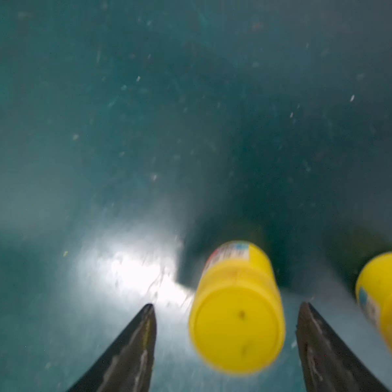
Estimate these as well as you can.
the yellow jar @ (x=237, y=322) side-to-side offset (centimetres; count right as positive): 0.5
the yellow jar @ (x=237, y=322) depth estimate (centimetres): 7.1
